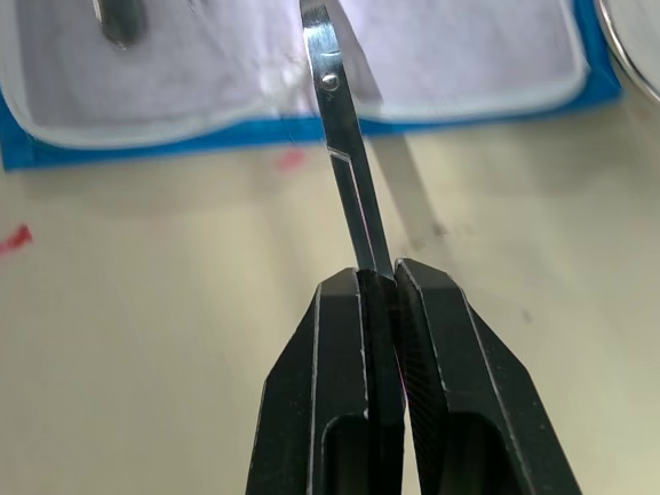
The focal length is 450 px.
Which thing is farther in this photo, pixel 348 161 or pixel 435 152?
pixel 435 152

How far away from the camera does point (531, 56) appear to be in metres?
0.138

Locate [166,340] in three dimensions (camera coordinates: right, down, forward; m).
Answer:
(-0.049, 0.027, 0.133)

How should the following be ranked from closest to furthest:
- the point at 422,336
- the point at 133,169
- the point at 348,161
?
the point at 422,336 → the point at 348,161 → the point at 133,169

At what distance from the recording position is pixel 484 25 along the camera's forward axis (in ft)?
0.450

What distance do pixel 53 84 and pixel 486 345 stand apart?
134 mm

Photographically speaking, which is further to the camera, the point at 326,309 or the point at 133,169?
the point at 133,169

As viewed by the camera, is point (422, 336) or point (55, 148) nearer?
point (422, 336)

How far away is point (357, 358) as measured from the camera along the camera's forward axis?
0.064 meters

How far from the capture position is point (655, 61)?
0.149 metres

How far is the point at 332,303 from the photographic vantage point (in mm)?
75

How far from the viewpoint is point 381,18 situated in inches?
5.29

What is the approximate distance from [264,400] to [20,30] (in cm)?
13.3

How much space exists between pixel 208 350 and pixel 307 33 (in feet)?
0.319

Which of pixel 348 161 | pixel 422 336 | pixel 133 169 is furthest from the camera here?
pixel 133 169

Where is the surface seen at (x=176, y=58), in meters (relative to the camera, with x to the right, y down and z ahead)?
(-0.045, -0.055, 0.130)

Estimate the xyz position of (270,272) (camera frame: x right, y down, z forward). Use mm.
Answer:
(-18, 8, 136)

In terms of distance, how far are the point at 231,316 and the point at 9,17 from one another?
0.107m

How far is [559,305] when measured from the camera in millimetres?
144

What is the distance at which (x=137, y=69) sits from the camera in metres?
0.130

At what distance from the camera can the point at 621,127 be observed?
14.8cm

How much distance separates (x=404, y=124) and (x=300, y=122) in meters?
0.031

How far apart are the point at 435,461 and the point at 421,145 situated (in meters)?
0.100
